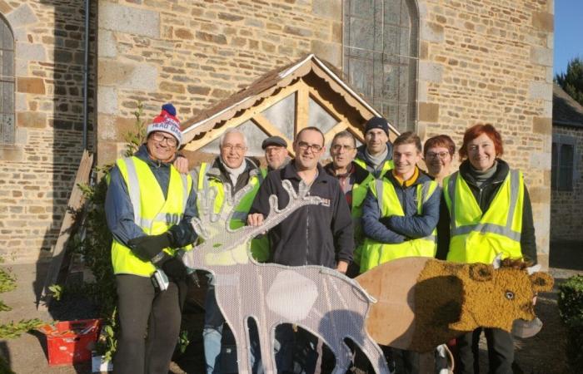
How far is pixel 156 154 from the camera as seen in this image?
3.18m

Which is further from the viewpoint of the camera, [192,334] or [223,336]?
[192,334]

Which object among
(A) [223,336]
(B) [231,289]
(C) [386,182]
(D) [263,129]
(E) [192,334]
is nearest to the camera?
(B) [231,289]

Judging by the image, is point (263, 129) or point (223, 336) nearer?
point (223, 336)

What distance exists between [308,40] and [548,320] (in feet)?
18.1

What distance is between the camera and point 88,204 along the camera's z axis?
585 cm

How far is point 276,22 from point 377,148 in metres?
4.36

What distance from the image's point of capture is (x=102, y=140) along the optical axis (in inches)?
253

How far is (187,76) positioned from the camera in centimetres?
698

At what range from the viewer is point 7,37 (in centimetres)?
916

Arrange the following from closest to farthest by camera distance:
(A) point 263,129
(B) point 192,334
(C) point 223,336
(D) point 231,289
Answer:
(D) point 231,289, (C) point 223,336, (B) point 192,334, (A) point 263,129

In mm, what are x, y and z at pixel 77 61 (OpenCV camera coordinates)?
(-4292, -2525, 9430)

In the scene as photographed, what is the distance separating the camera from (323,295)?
8.84ft

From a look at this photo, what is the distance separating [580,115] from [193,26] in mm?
15431

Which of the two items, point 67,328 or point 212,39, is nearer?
point 67,328

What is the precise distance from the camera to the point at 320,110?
653cm

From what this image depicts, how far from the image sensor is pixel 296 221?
3.09m

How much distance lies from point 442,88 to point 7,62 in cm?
857

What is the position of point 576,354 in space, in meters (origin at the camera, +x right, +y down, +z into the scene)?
(2.53, 1.49, 4.18)

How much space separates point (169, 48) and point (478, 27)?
633 centimetres

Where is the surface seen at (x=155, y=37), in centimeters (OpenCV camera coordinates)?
(-194, -213, 671)

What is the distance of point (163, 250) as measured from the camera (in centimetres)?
308

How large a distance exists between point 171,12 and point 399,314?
18.9 feet
